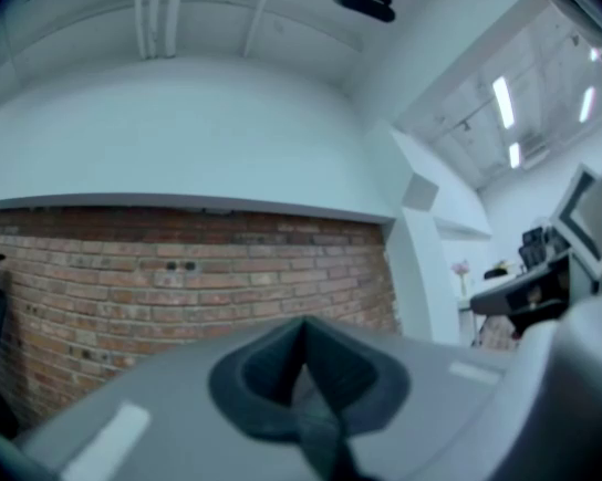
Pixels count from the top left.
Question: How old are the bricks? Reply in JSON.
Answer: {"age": null, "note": "can't tell from the photo"}

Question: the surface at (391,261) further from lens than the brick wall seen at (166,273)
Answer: yes

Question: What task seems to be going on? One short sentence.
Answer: No clear task is visible; the gripper isn't plainly handling anything.

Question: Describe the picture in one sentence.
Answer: A blurry wide-angle view of a room with a brick and white wall, a grey surface with a dark gripper-like shape in front, and a cluttered area under bright ceiling lights on the right.

